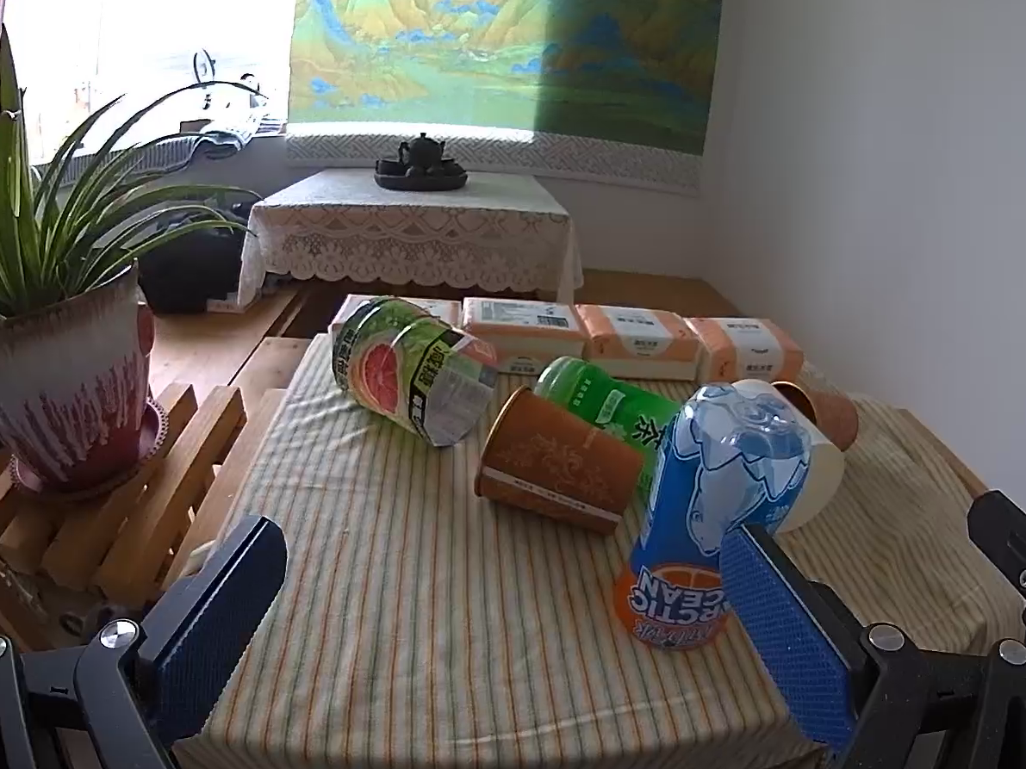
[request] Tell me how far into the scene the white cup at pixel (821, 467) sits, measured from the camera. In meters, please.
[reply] 0.291 meters
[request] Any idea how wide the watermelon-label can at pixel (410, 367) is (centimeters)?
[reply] 7.8 centimeters
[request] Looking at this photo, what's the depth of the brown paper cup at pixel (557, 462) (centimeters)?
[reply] 28.5 centimeters
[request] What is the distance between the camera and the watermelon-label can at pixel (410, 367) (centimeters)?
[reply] 34.2 centimeters
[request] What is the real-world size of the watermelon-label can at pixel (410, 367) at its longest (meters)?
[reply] 0.125 meters
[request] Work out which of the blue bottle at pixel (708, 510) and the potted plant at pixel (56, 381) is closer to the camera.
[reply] The blue bottle
